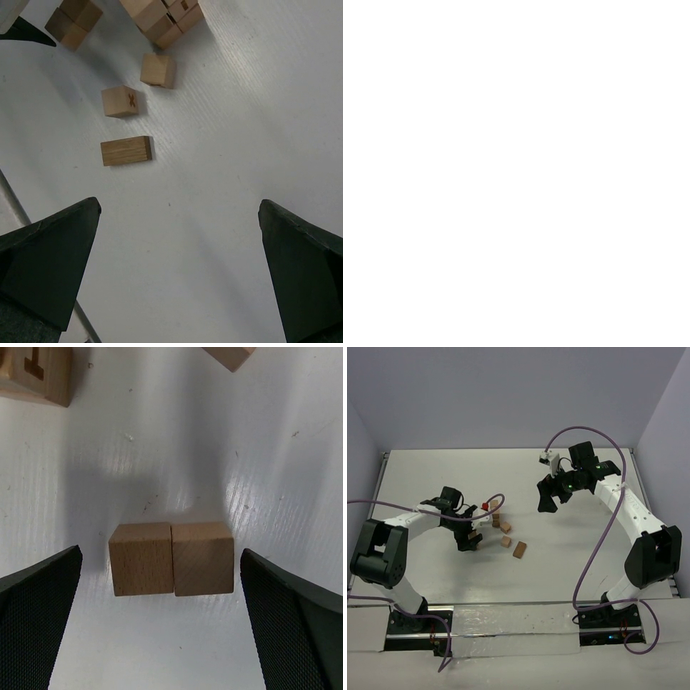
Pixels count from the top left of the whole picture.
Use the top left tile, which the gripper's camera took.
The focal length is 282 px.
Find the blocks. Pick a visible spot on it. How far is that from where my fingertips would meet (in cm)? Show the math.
Where the fingertips would meet: pixel (178, 204), depth ≈ 14.9 cm
Blocks: pixel (126, 151), depth ≈ 33.7 cm
Forward = object depth − fingertip depth = 33.7 − 14.9 = 18.8 cm
Right of the fingertips ≈ -6.9 cm
Down from the fingertips ≈ -4.1 cm
Distance = √(forward² + right² + down²) = √(18.8² + (-6.9)² + (-4.1)²) = 20.4 cm
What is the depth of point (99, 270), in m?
0.38
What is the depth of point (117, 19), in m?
0.34
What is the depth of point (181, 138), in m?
0.33
